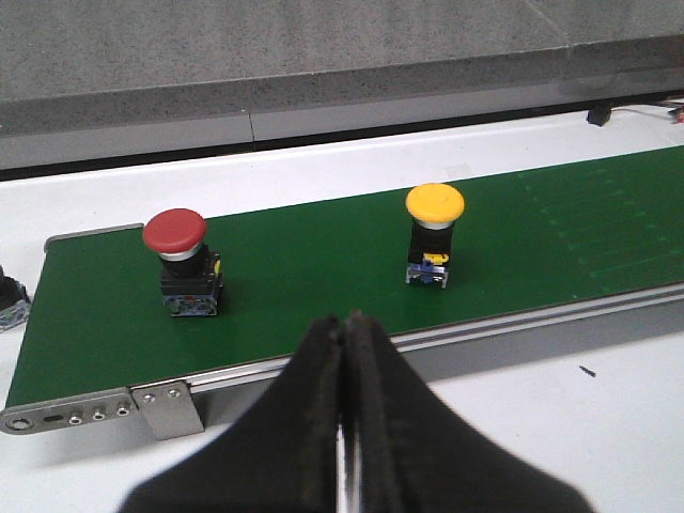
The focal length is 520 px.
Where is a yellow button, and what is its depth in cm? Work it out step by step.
Location: (431, 202)
Edge pixels: (406, 203), (464, 203)
Apparent size = 464 - 406 = 58 px
True size ≈ 3.7 cm
Depth = focal length · true size / apparent size = 520 · 3.7 / 58 = 33.2 cm
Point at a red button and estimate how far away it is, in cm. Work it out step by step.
Location: (174, 230)
Edge pixels: (143, 230), (205, 230)
Apparent size = 205 - 143 = 62 px
True size ≈ 3.7 cm
Depth = focal length · true size / apparent size = 520 · 3.7 / 62 = 31.0 cm
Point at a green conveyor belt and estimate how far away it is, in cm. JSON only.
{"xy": [583, 230], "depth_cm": 42.1}
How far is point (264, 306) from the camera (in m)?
0.373
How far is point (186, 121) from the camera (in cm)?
58.2
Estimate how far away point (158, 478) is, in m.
0.061
